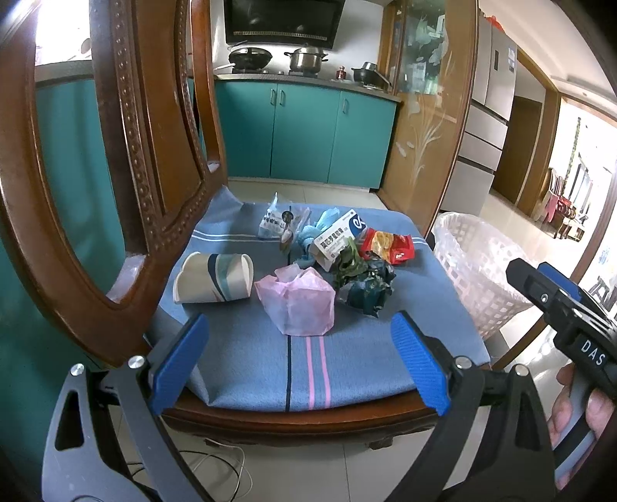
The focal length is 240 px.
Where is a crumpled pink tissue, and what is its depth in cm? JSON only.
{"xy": [299, 303], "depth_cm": 23.3}
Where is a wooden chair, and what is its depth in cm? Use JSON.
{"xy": [132, 216], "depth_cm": 17.0}
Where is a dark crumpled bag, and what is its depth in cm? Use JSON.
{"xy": [366, 290], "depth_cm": 24.9}
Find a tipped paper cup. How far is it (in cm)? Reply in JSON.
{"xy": [214, 278], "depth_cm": 25.1}
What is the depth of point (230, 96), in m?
1.273
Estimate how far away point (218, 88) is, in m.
1.227
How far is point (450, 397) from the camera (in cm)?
5.5
